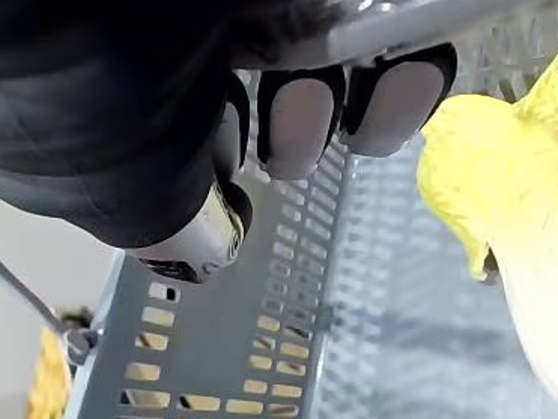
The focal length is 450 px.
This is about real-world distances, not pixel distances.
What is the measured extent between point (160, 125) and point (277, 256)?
0.823 feet

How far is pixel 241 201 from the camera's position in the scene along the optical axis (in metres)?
0.123

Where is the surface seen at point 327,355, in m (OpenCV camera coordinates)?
(0.035, 0.108, 0.342)

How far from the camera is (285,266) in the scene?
1.051 feet

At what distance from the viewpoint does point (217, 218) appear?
108 millimetres

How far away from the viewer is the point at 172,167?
76mm

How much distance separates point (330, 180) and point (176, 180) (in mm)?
279

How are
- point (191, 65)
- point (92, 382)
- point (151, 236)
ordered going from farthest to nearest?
point (92, 382) → point (151, 236) → point (191, 65)

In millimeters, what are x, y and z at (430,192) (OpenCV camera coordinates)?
(84, -9, 273)

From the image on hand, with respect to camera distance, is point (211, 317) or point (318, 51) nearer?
point (318, 51)

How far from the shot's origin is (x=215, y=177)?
0.095m

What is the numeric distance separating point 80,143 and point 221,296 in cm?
22.5

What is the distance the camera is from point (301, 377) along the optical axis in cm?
33.3

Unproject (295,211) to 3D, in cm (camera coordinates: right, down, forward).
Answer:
(1.1, 0.1, 32.8)

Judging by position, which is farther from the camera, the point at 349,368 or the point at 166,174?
the point at 349,368

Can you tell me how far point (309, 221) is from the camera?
33.7 centimetres

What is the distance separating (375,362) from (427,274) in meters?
0.073

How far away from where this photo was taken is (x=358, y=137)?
115 mm

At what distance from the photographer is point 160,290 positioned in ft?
0.804

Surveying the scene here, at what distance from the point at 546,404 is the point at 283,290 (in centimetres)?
15.6

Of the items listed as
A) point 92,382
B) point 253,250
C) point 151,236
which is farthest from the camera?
point 253,250

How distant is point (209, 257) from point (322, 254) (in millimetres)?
232
